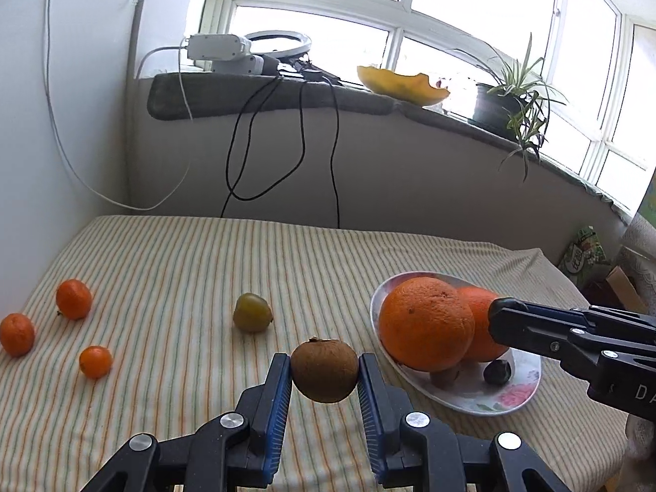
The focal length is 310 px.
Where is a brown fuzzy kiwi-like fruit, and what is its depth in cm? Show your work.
Location: (323, 365)
Edges: (291, 367), (357, 373)
Size in pixels = √((357 − 291)² + (373 − 367)²) = 66 px
Physical size ≈ 2.5 cm
Depth = focal length × physical size ÷ size in pixels = 310 × 2.5 ÷ 66 = 11.7 cm
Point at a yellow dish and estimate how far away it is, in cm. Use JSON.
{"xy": [414, 90], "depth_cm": 45.3}
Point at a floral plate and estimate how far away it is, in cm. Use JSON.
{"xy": [467, 394], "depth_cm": 21.9}
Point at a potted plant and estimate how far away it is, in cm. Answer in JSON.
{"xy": [514, 108], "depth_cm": 45.5}
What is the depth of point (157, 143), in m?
0.427
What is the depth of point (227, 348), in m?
0.238
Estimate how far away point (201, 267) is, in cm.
30.6
